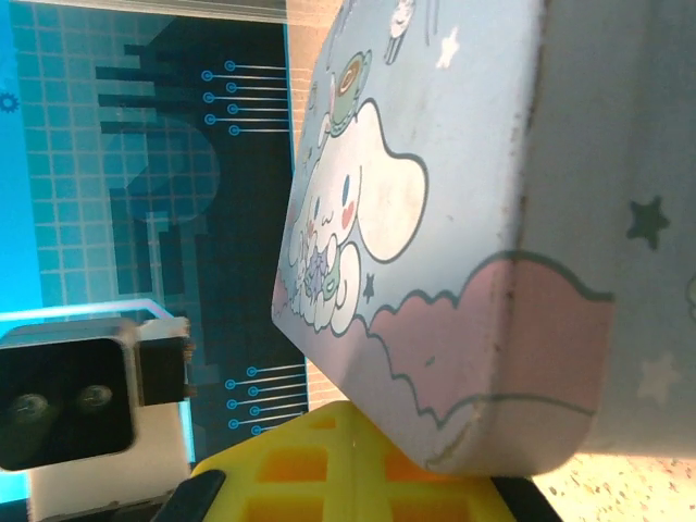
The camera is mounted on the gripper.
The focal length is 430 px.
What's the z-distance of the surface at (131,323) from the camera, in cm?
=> About 15.1 cm.
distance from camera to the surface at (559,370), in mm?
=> It's 49 mm away.
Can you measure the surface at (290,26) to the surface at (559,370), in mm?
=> Around 720 mm.
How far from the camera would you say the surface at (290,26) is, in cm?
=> 65.0 cm.
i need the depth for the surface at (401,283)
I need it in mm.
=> Approximately 67 mm.
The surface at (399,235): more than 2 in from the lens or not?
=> yes
